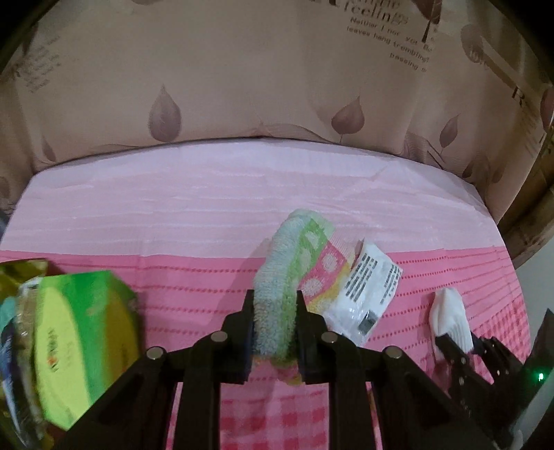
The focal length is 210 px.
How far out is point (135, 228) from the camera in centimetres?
20.8

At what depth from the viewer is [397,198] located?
0.934ft

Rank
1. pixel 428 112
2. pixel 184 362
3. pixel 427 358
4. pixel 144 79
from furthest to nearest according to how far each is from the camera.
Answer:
pixel 428 112 > pixel 144 79 > pixel 427 358 > pixel 184 362

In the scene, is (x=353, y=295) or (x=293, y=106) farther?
(x=293, y=106)

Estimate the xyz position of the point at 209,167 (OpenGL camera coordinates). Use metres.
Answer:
(-0.086, 0.096, -0.269)

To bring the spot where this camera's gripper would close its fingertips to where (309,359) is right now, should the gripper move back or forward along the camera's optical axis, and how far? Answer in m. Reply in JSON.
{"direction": "back", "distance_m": 0.064}

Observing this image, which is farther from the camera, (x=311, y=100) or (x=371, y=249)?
(x=311, y=100)

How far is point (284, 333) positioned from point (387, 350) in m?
0.048

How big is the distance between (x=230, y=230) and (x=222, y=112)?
184 mm

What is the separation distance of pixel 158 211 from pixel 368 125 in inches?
13.14

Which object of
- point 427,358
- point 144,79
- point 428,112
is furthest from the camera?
point 428,112

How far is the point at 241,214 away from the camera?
0.768ft

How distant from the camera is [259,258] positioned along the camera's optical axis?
0.207m

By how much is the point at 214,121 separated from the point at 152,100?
0.108 metres

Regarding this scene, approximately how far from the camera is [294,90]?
0.246m

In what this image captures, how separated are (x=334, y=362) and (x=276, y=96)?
31.1cm

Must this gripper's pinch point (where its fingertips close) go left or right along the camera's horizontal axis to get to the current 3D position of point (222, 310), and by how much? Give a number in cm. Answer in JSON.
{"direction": "left", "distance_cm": 4.4}

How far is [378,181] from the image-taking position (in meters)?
0.297

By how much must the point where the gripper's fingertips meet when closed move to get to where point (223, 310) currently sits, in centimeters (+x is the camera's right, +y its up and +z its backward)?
(-4.3, -2.8, -4.4)

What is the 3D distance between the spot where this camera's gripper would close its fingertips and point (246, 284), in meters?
0.066

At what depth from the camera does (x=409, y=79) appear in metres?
0.194

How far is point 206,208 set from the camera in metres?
0.233

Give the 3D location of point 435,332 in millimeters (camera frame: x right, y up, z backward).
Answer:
(171, -99, -159)

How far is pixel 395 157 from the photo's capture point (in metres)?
0.341

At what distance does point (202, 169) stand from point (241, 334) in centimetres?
24.3

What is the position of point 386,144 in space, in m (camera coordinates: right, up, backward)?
(0.205, 0.169, -0.318)
